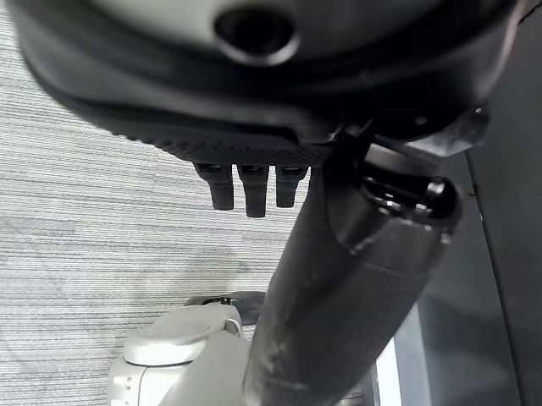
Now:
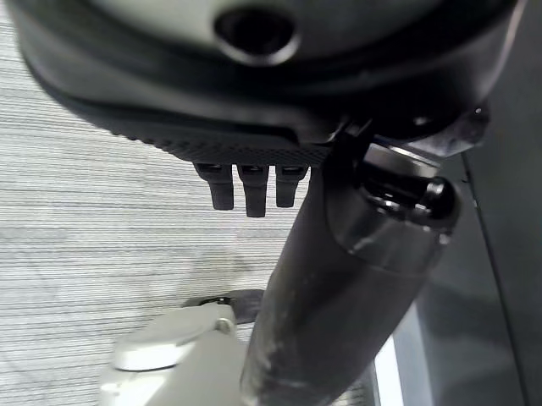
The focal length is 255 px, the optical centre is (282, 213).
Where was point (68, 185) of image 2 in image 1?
[79, 179]
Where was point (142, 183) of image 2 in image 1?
[152, 180]
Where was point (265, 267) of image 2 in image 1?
[266, 270]
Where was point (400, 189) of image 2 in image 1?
on the gripper
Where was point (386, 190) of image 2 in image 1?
on the gripper
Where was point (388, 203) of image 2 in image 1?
on the gripper
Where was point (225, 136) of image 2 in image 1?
on the gripper
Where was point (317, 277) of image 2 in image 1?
on the gripper
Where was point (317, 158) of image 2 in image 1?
on the gripper
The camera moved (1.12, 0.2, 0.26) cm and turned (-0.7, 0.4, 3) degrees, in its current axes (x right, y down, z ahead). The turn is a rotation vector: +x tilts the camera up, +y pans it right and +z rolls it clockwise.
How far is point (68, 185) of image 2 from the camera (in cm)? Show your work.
Match in image 1: (79, 179)
Lens distortion: small
Corrected for the turn = (79, 179) rotated by (0.7, -0.4, -3) degrees = (74, 186)
Parallax in x = 74 - 68 = 6 px, too small to triangulate
Depth by eye ≈ 54.7 cm
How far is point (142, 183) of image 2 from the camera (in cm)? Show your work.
Match in image 1: (152, 180)
Lens distortion: small
Corrected for the turn = (152, 180) rotated by (0.7, -0.4, -3) degrees = (148, 184)
Parallax in x = 148 - 142 = 6 px, too small to triangulate
Depth by eye ≈ 57.9 cm
